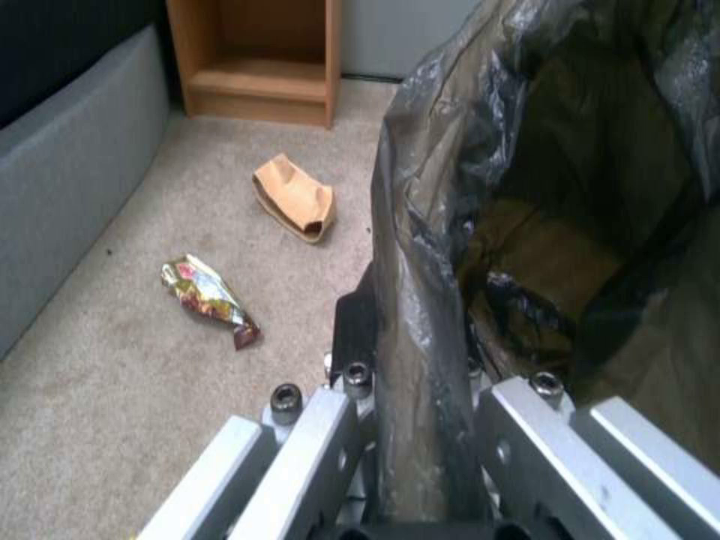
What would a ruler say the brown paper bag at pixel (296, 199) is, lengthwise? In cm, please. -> about 18.3 cm
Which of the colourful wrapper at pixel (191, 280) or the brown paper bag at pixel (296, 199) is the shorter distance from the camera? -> the colourful wrapper
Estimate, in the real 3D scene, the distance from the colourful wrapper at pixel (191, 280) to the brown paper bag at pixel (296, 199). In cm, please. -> about 23.1 cm
